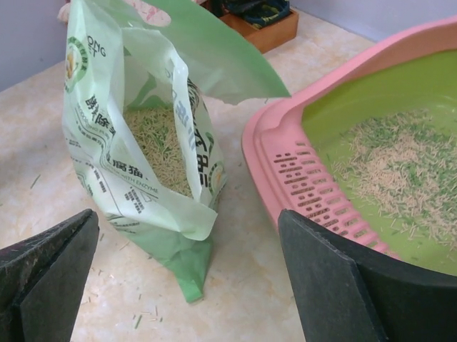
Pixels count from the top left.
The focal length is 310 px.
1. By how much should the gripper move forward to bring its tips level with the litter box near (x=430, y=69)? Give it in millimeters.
283 mm
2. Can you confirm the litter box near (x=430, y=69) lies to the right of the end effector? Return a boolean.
True
